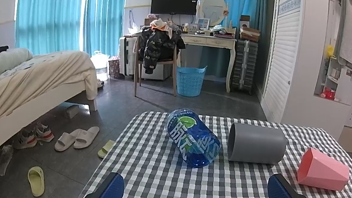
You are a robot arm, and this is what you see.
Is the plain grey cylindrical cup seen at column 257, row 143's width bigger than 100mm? no
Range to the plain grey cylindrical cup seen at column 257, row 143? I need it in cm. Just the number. 31.4
